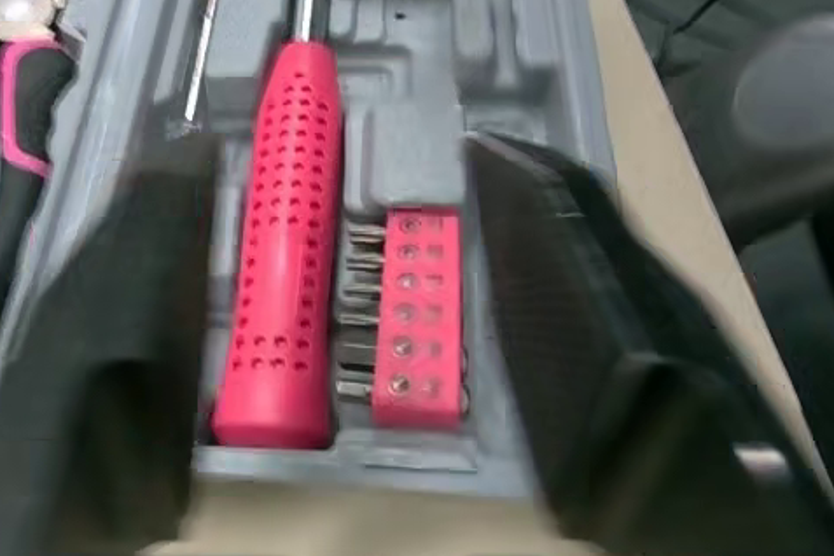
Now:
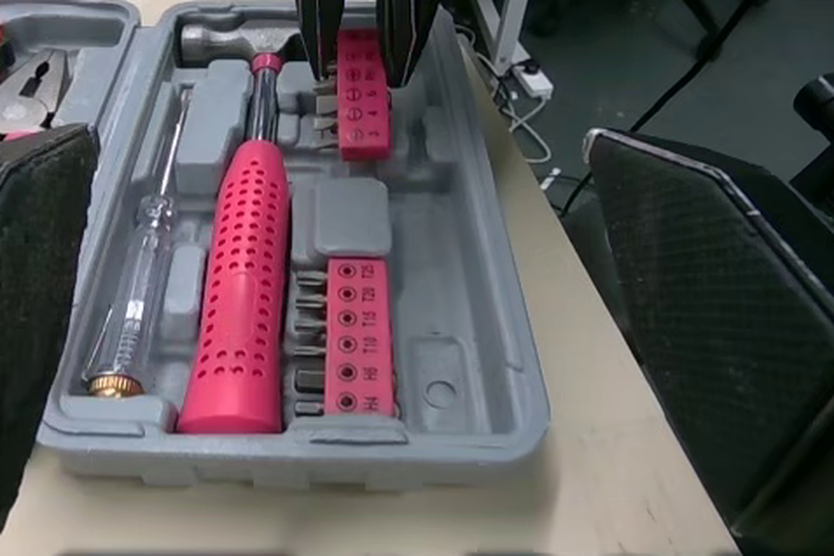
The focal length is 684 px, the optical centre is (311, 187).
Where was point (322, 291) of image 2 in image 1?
[379, 250]
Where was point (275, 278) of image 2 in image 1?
[323, 235]
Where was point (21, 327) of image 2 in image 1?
on the gripper
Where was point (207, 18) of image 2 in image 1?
out of view
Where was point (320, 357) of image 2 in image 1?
[374, 331]
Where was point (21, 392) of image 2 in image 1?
on the gripper
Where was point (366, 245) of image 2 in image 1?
[434, 193]
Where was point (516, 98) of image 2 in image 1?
out of view
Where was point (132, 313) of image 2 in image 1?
hidden
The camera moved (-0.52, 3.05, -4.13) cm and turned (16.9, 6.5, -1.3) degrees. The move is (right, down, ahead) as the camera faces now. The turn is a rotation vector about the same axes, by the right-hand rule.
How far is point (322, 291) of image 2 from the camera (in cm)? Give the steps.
Same point in image 1: (379, 250)
Lens distortion: small
Without the rotation = (379, 250) rotated by (-16.9, -6.5, 1.3) degrees = (299, 466)
Parallax in y = 466 − 291 = 175 px
Pixels from centre = 466 − 187 = 279 px
Depth = (focal length × move down − pixels from centre × move ahead) ÷ parallax = (684 × 3.05 − 279 × (-4.13)) ÷ 175 = (2086.2 − (-1152.27)) ÷ 175 = 3238.47 ÷ 175 = 18.5 cm
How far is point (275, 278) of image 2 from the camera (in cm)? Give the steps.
Same point in image 1: (323, 235)
Lens distortion: small
Without the rotation = (323, 235) rotated by (-16.9, -6.5, 1.3) degrees = (239, 449)
Parallax in y = 449 − 278 = 171 px
Pixels from centre = 449 − 187 = 262 px
Depth = (focal length × move down − pixels from centre × move ahead) ÷ parallax = (684 × 3.05 − 262 × (-4.13)) ÷ 171 = (2086.2 − (-1082.06)) ÷ 171 = 3168.26 ÷ 171 = 18.5 cm
